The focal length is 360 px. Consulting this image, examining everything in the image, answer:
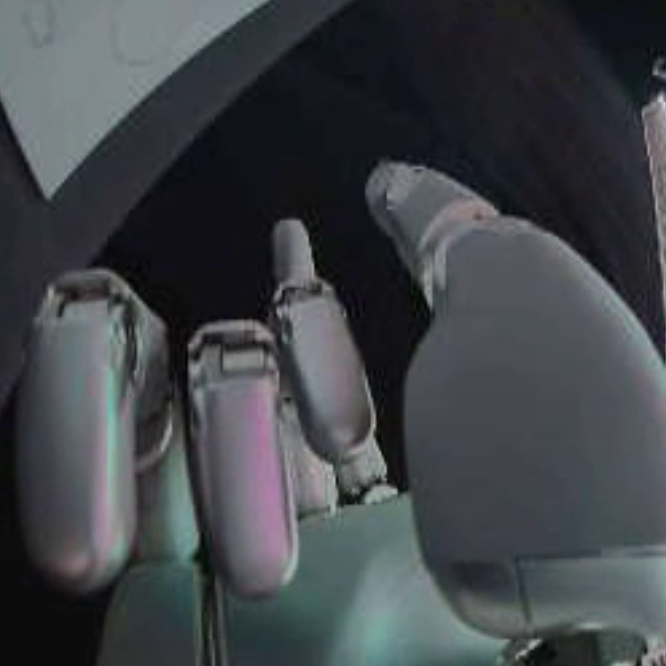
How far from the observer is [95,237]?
259mm

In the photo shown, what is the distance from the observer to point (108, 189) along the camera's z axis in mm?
245

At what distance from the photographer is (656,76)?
1770 millimetres

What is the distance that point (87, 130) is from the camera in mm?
167

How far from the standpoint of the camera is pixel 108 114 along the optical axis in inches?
6.95

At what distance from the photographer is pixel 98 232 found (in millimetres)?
257

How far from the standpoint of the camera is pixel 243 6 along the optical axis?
223 millimetres

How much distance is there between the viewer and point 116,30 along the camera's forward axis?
0.14m

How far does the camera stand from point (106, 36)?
0.14m

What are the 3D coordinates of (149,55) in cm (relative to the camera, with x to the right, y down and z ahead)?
(-11.3, -12.4, 17.4)
